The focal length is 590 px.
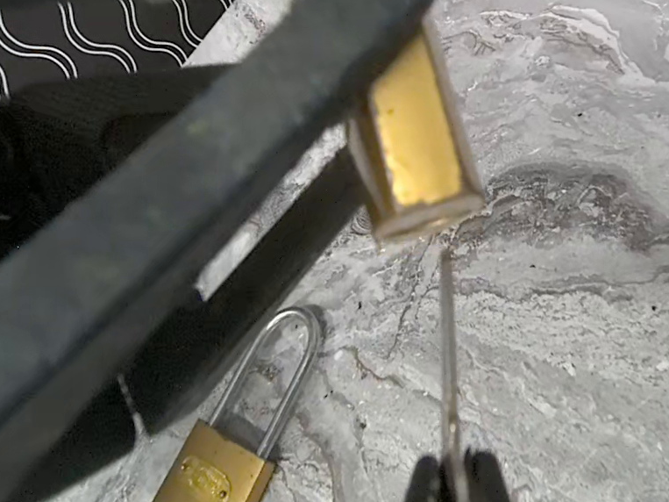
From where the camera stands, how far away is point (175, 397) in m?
0.115

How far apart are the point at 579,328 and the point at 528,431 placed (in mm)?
49

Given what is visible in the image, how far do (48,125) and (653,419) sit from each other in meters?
0.232

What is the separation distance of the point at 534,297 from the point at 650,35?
167 millimetres

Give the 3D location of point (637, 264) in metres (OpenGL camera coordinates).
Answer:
(0.144, -0.007, -0.261)

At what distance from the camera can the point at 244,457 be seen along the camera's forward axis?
32.5 centimetres

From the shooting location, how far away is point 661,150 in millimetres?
276

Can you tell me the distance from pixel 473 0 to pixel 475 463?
15.22 inches

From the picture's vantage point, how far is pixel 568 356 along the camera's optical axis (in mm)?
263

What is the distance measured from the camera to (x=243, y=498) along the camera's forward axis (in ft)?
1.040

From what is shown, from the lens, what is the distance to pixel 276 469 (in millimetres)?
329

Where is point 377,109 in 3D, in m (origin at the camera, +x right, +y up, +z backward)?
(0.005, 0.016, -0.069)

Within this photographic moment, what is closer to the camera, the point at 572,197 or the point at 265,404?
the point at 572,197

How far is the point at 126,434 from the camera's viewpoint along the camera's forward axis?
0.115 meters

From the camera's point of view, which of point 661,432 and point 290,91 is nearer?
point 290,91

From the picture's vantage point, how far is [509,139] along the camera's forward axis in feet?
1.101

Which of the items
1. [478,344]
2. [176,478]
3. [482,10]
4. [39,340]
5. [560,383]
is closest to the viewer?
[39,340]
